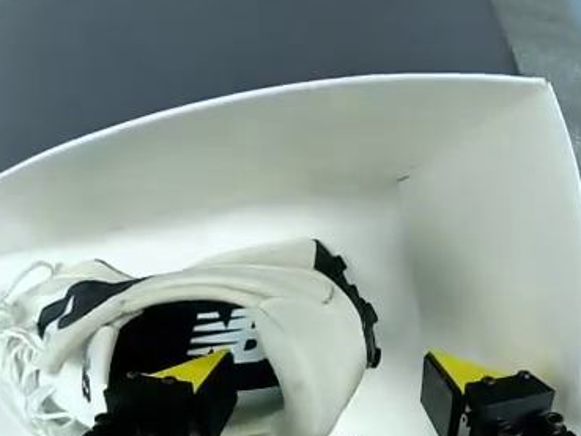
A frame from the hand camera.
Measured from the camera, the point at 281,120 is 7.5 cm away.
The point at 567,7 sits 19.7 cm from the camera.
The distance from the camera to the point at 194,27 is 21.9 cm.
From where the picture was taken, the point at 147,222 is about 20.0 cm away.
